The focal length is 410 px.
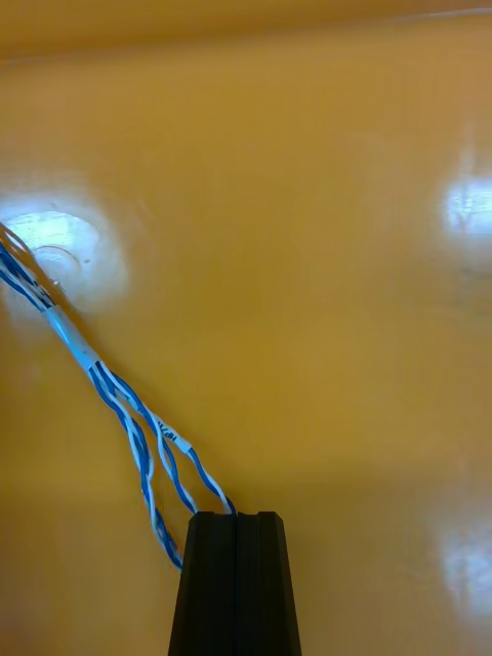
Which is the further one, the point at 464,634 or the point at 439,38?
the point at 464,634

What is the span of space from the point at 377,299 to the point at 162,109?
0.236ft

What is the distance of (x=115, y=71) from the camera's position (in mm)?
98

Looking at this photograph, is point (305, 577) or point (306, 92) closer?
point (306, 92)

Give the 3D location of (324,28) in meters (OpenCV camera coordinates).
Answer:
(0.021, -0.071, 0.095)

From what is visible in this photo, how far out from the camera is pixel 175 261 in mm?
105

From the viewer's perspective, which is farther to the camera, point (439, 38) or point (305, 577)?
point (305, 577)

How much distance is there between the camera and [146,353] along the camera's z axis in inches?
4.28

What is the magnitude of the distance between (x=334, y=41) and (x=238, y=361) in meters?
0.081

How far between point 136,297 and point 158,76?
0.055 metres

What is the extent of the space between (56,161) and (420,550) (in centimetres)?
14.5

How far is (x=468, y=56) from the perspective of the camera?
0.309ft

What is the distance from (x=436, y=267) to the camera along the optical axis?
102 mm

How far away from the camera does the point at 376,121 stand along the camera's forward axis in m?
0.097

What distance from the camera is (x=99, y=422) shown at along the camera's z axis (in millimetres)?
112

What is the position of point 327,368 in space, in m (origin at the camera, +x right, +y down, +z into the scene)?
(0.024, 0.011, 0.107)

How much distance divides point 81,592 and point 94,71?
0.146 meters

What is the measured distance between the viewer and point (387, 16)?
0.307 feet

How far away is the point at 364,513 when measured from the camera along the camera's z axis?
113 mm

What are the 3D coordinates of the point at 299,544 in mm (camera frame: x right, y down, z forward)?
(18, 62, 115)

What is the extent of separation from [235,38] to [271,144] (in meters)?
0.026
